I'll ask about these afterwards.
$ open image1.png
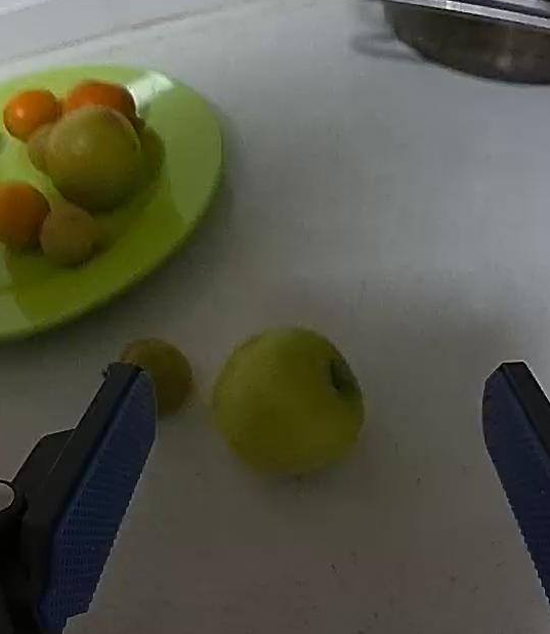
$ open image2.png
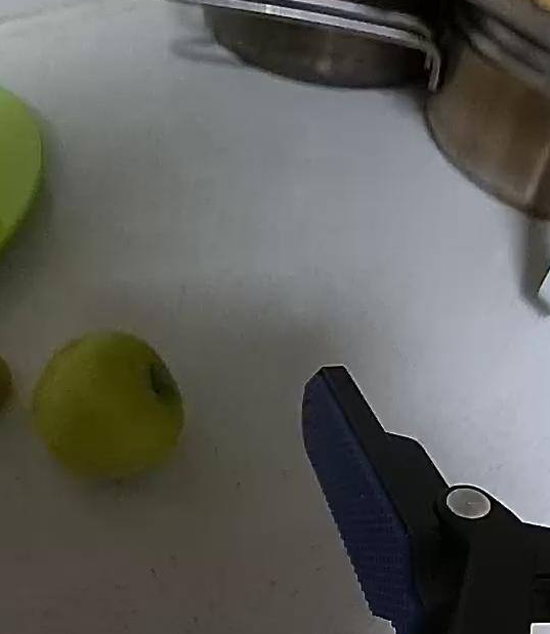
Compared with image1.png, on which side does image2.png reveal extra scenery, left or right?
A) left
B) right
B

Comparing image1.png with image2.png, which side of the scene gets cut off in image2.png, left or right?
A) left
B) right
A

